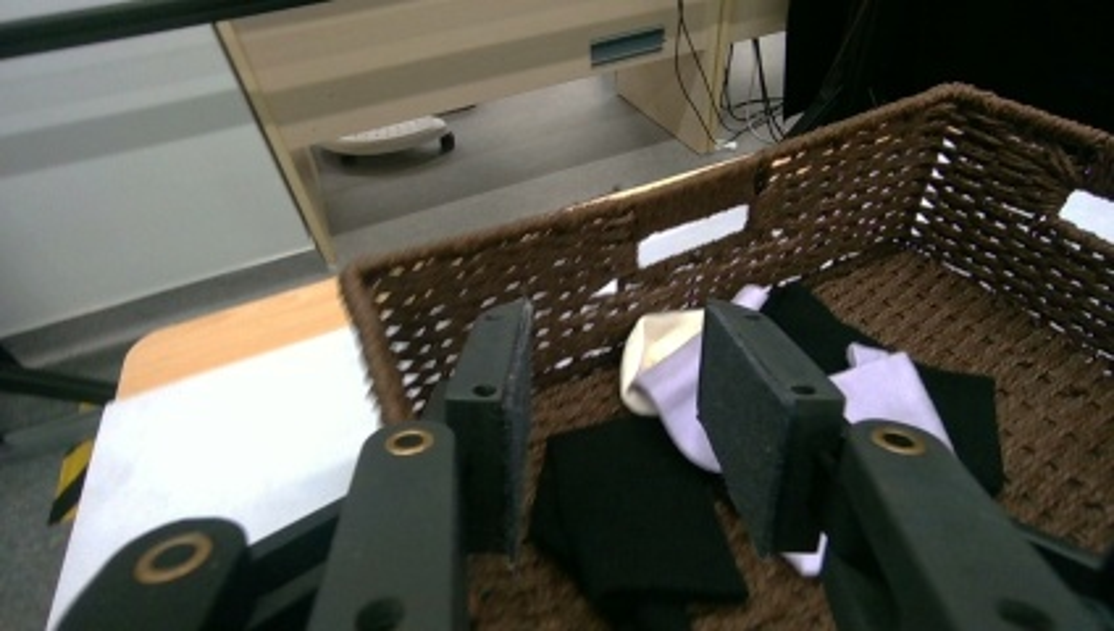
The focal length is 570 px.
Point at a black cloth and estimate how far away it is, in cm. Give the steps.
Pixel: (623, 524)
Edges: (551, 554), (711, 502)
Size in pixels = √((711 − 551)² + (554 − 502)²) = 168 px
True size ≈ 8.2 cm
Depth = focal length × true size ÷ size in pixels = 570 × 8.2 ÷ 168 = 27.8 cm
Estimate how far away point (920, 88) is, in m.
1.45
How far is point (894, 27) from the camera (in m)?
1.36
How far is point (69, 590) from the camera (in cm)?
27.9
